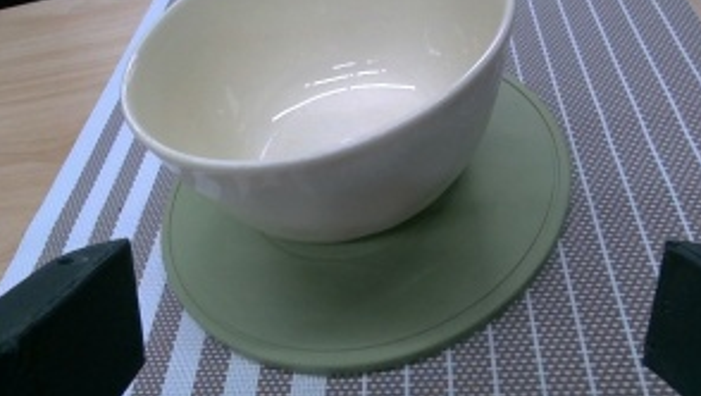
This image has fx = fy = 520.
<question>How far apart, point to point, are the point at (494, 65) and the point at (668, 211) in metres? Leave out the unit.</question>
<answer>0.084</answer>
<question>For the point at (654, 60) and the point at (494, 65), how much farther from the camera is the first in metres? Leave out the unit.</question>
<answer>0.081</answer>
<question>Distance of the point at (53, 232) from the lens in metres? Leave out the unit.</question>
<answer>0.234</answer>
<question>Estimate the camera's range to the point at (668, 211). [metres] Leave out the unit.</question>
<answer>0.169</answer>
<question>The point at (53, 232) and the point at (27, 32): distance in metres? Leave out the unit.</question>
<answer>0.234</answer>
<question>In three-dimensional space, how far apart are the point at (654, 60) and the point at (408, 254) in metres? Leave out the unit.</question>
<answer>0.135</answer>
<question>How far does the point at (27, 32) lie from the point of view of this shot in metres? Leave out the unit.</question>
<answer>0.390</answer>
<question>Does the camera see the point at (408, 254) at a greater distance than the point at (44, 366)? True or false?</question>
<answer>true</answer>
